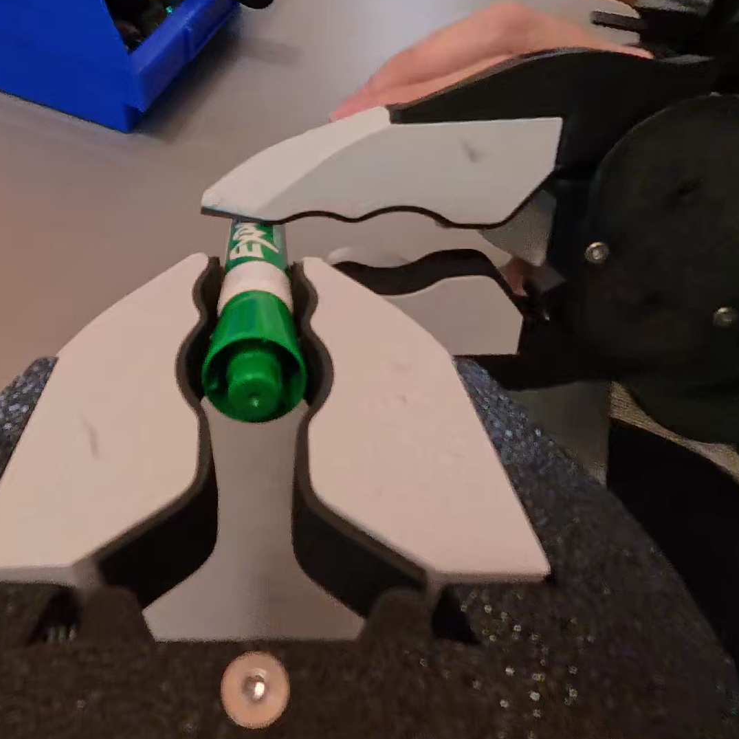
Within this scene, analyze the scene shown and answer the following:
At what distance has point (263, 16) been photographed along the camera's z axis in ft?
1.345

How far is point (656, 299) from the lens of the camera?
0.166 metres

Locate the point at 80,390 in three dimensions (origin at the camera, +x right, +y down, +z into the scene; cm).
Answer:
(-4.6, 0.3, 8.0)

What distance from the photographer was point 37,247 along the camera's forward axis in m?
0.267

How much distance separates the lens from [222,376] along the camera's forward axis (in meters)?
0.097

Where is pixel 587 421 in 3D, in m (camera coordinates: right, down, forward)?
(0.097, 0.021, 0.293)

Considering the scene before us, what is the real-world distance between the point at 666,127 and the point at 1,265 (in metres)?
0.287

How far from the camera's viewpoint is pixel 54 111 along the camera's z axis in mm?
315

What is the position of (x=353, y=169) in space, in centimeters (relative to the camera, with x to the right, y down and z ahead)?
(-0.5, -5.2, 13.8)

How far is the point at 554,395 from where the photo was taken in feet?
0.972

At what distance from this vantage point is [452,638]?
0.069m

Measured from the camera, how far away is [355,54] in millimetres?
407

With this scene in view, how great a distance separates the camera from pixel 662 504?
326 mm
